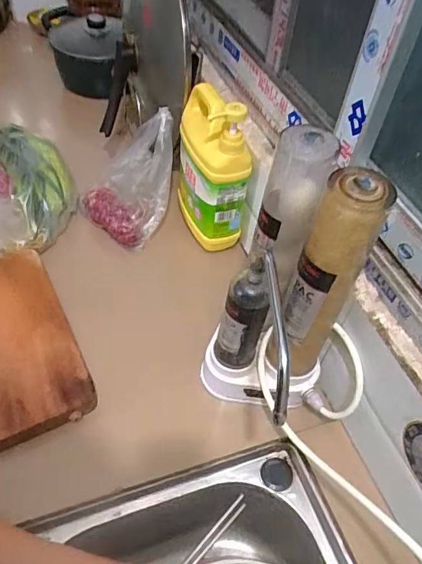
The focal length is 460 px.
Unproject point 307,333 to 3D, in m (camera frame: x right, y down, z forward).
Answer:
(0.102, 0.055, 0.489)

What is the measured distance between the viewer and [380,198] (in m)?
0.367

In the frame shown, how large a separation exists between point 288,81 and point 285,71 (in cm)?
2.4

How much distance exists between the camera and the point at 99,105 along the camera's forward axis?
1.014 m

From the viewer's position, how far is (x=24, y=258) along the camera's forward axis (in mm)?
671

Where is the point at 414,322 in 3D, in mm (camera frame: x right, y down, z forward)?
(201, 40, 457)

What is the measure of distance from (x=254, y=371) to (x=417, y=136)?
30.9 centimetres

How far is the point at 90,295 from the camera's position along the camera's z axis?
3.599ft

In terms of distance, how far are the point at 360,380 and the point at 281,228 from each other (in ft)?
0.652

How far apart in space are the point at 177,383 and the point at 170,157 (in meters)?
0.648

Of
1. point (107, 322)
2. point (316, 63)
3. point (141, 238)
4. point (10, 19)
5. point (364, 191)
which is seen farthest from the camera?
point (10, 19)

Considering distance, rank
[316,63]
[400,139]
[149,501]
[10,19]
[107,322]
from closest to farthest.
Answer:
1. [400,139]
2. [149,501]
3. [316,63]
4. [107,322]
5. [10,19]

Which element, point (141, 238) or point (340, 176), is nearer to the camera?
point (340, 176)

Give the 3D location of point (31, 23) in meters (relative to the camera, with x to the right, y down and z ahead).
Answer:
(-0.441, -0.633, 1.124)

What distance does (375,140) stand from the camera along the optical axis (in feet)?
1.569

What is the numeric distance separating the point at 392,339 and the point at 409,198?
0.467 ft

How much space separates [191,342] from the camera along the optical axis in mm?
1104

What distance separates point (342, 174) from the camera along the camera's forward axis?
1.249 feet

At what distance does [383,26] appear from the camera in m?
0.411

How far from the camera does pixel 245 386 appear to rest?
0.563m

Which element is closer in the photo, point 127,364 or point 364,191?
point 364,191

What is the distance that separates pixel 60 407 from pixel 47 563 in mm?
165

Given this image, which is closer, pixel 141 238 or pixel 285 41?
pixel 285 41
